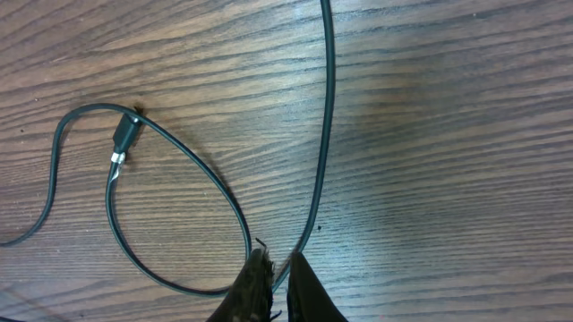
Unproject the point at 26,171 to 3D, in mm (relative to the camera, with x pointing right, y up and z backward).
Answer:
(-191, -9, -213)

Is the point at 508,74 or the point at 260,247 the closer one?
the point at 508,74

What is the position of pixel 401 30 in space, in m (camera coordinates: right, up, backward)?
(0.053, 0.058, -0.131)

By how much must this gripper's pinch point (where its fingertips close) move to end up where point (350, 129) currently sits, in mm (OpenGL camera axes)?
(35, 50, -55)

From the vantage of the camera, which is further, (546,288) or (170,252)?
(170,252)

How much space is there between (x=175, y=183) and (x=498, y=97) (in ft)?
0.59

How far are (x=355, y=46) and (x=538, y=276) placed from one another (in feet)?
0.51

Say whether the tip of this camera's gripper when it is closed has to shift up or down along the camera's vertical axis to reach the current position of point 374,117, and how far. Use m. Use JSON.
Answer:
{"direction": "up", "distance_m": 0.056}

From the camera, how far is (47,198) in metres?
0.22

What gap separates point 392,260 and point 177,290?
0.16 metres

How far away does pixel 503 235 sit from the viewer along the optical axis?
0.495 ft

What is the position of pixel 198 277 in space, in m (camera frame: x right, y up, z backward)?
(-0.062, -0.086, -0.210)

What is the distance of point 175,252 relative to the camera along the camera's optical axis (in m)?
0.21

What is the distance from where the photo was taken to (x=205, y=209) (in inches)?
7.40

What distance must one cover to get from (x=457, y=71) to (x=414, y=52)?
2.1 centimetres

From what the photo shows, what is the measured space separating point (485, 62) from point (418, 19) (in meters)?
0.04

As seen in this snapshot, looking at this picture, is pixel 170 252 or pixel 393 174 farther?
pixel 170 252

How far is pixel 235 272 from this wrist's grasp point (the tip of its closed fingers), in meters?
0.12

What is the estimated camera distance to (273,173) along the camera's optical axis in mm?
168

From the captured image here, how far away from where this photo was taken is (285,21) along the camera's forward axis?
14.0 centimetres

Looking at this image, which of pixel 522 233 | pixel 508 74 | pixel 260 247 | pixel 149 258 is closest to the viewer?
pixel 508 74

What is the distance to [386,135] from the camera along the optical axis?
0.15 m

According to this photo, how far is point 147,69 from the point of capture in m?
0.16

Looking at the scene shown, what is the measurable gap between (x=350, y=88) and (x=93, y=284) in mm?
256

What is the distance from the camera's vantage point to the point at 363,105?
0.476ft

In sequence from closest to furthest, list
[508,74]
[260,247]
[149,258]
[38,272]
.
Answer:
[508,74] → [260,247] → [149,258] → [38,272]

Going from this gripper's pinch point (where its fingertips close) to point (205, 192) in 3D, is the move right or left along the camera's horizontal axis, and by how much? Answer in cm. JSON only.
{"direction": "left", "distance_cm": 4.9}
